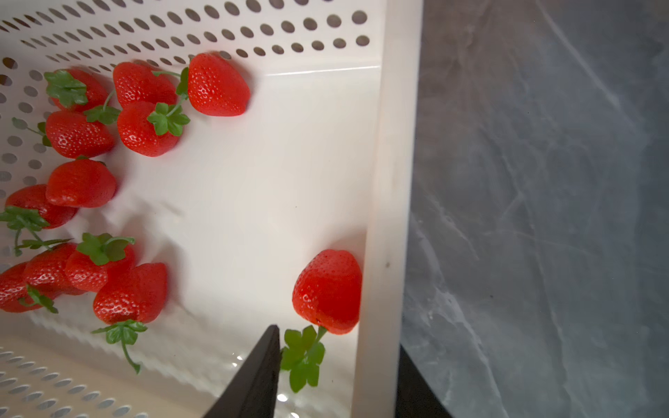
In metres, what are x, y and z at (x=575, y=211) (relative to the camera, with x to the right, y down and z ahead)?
(0.130, 0.004, 0.123)

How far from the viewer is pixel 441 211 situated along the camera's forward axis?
0.459 ft

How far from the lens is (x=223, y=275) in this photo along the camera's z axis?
0.17m

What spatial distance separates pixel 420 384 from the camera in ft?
0.21

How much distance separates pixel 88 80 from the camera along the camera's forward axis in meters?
0.20

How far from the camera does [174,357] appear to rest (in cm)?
17.5

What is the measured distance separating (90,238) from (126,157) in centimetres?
7.2

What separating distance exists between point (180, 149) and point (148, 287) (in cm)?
10.2

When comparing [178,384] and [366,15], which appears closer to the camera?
[366,15]

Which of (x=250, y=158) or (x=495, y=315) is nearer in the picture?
(x=495, y=315)

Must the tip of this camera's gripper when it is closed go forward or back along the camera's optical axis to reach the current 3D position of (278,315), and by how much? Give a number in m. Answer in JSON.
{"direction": "forward", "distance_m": 0.060}

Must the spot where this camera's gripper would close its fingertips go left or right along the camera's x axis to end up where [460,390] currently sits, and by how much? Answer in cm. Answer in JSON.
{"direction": "right", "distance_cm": 7.1}

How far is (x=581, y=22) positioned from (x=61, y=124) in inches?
14.60

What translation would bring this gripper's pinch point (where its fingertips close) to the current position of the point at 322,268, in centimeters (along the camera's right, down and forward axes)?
(-0.4, -1.7, 3.6)

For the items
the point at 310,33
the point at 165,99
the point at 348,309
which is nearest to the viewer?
the point at 348,309

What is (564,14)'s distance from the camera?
0.14m

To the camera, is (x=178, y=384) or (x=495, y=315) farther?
(x=178, y=384)

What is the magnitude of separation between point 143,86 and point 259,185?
12.2 centimetres

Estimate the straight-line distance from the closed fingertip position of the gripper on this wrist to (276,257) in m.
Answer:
0.08

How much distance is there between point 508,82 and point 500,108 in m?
0.01

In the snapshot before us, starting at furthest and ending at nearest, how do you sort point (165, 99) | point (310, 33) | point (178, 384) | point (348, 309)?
1. point (165, 99)
2. point (178, 384)
3. point (310, 33)
4. point (348, 309)

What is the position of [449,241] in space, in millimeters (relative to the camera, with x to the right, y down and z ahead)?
(71, 20, 137)

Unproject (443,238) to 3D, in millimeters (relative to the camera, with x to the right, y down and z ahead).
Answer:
(68, 19, 138)

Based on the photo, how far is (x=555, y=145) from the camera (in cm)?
12.9

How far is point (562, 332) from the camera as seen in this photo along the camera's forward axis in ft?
0.39

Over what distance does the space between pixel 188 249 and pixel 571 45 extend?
27.8cm

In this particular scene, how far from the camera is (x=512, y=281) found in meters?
0.13
